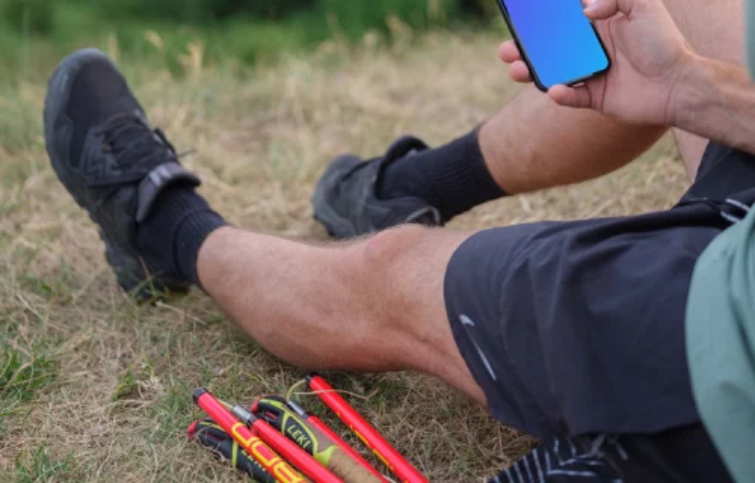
<question>Does the gap between the lens and the black ankle sock @ [443, 177] exceed 4 meters?</question>
<answer>No.</answer>
<question>Which object lies further away from the lens, the second black sneaker @ [361, 198] or pixel [595, 58]?</question>
<answer>The second black sneaker @ [361, 198].</answer>
<question>From where this photo was taken, how far away is the shoe sole @ [114, 257]? Roughly is fine.</question>
<answer>1.7 meters.</answer>
<question>In this picture, how far from the camera is pixel [174, 260]? Roughly is fine.</question>
<answer>1.6 meters.</answer>
<question>Is the black sneaker @ [110, 162] nearer to the point the photo was taken from than pixel [657, 85]?</question>
<answer>No.</answer>
